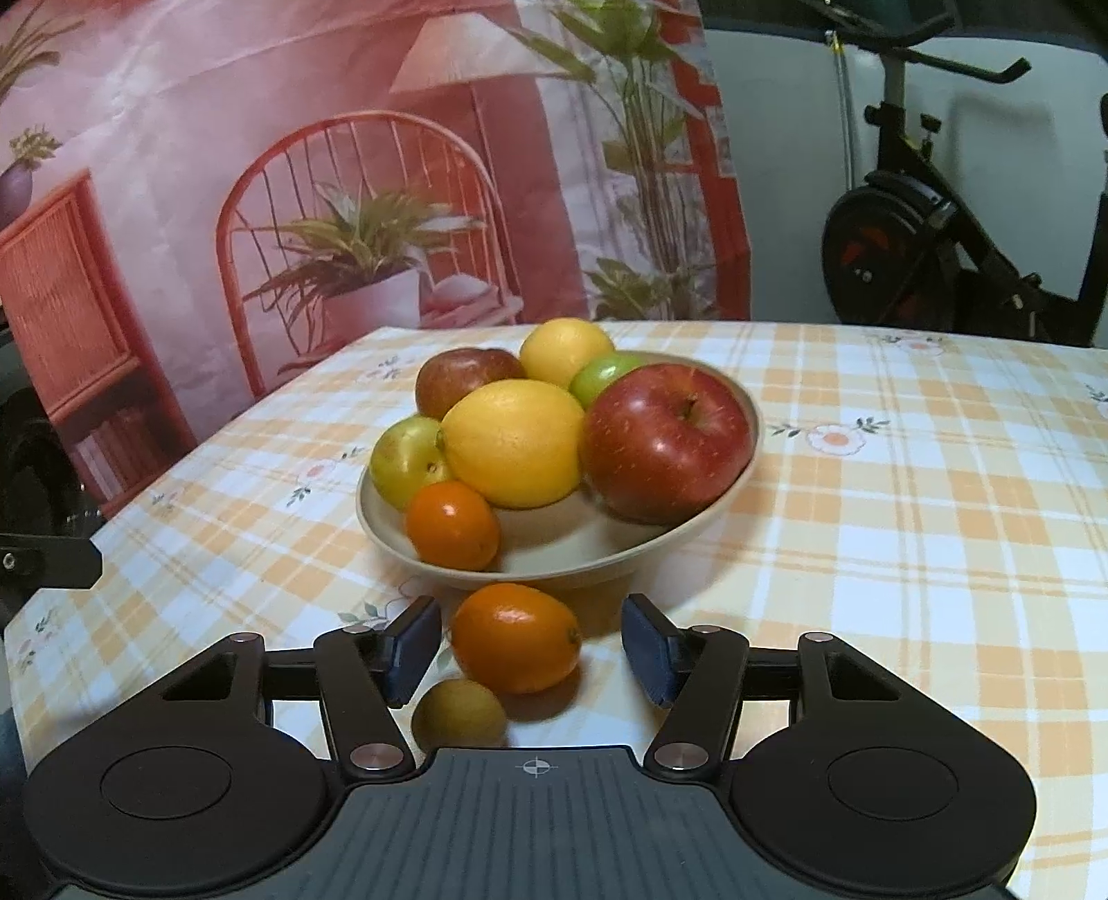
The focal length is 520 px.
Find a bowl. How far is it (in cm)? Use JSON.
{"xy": [567, 545], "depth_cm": 21.2}
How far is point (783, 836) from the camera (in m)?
0.039
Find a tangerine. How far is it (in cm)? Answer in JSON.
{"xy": [513, 639], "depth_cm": 14.6}
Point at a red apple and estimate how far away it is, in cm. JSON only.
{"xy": [667, 439], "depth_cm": 17.3}
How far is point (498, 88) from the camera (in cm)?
59.6
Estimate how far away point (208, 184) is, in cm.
49.4
